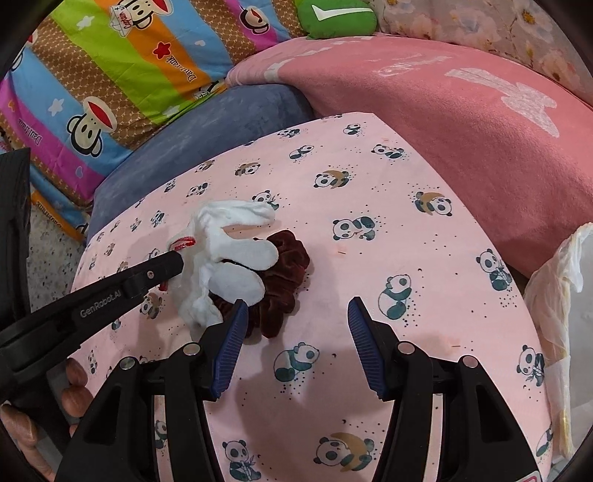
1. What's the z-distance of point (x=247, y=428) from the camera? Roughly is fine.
roughly 12 cm
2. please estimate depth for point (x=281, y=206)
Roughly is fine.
roughly 21 cm
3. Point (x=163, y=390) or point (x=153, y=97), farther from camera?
point (x=153, y=97)
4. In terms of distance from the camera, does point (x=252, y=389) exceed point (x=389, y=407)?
yes
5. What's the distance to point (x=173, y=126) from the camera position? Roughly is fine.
roughly 62 cm
